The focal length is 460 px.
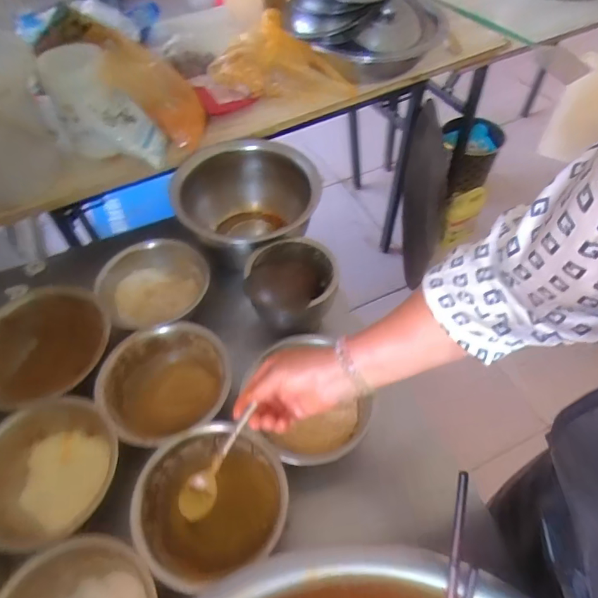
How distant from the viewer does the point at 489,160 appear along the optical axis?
1740mm

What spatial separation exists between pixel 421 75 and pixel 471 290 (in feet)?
2.743

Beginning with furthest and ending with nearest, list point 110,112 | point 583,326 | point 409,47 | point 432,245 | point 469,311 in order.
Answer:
point 432,245 > point 409,47 > point 110,112 > point 469,311 > point 583,326

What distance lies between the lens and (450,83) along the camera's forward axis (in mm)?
1499

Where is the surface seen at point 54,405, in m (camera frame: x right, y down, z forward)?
(-0.349, 0.152, 0.649)

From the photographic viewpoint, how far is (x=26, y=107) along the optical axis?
0.839 meters

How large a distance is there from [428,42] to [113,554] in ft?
3.466

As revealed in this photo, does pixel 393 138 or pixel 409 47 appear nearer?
pixel 409 47

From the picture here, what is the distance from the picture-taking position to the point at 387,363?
47.0 cm

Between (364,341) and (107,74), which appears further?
(107,74)

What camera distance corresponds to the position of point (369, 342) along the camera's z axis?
475mm

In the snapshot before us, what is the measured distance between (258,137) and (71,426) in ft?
2.147

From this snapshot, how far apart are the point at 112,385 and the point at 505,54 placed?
3.933 ft

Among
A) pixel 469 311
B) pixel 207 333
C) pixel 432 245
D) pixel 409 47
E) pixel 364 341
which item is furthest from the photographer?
pixel 432 245

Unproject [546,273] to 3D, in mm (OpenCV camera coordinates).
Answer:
(172, -18, 317)

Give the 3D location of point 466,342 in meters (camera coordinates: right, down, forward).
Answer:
(0.158, 0.041, 0.431)

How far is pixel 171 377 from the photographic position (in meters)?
0.739

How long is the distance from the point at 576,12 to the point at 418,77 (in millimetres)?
654

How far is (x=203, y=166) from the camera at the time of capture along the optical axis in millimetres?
912

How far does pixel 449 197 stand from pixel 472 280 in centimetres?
123.5

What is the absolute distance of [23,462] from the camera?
2.164 feet

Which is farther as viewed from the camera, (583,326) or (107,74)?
(107,74)

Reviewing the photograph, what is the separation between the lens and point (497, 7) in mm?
1324
